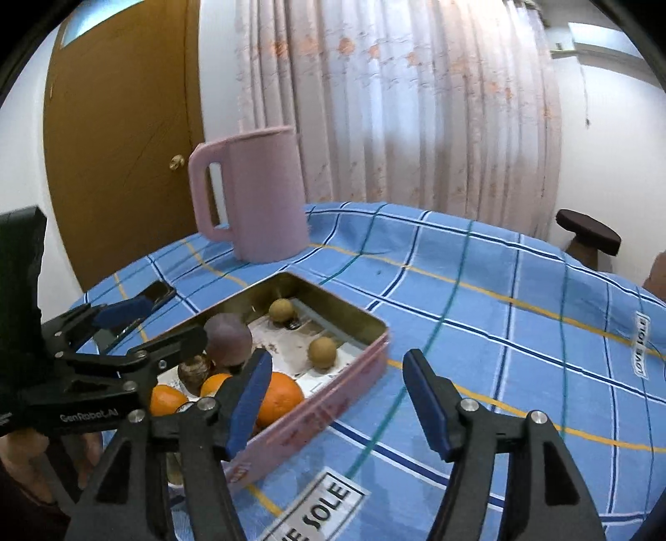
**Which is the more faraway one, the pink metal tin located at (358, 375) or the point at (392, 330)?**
The point at (392, 330).

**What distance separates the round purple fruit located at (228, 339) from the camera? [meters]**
0.201 m.

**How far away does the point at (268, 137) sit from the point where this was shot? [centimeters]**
31.0 cm.

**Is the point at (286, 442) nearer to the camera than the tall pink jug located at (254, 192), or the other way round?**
The point at (286, 442).

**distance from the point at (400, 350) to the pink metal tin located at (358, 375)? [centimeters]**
7.1 cm.

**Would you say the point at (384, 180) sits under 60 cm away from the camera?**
No.

